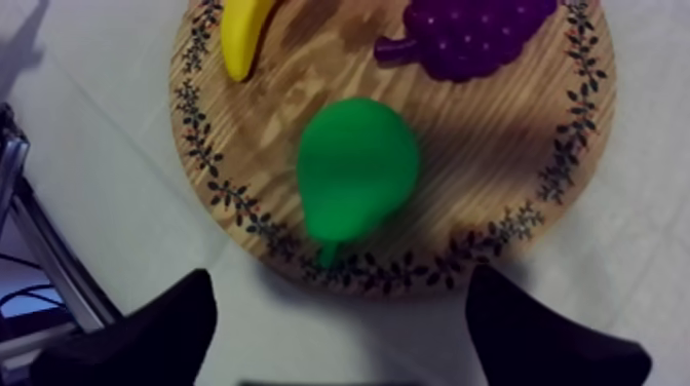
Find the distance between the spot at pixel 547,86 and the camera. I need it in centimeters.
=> 21.3 cm.
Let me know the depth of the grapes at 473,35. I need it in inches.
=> 7.4 in.
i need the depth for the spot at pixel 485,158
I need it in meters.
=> 0.222 m.
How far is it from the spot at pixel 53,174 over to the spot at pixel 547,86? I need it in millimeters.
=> 415 mm.
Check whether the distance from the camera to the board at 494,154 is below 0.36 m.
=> Yes.
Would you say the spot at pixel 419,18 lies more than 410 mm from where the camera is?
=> No.
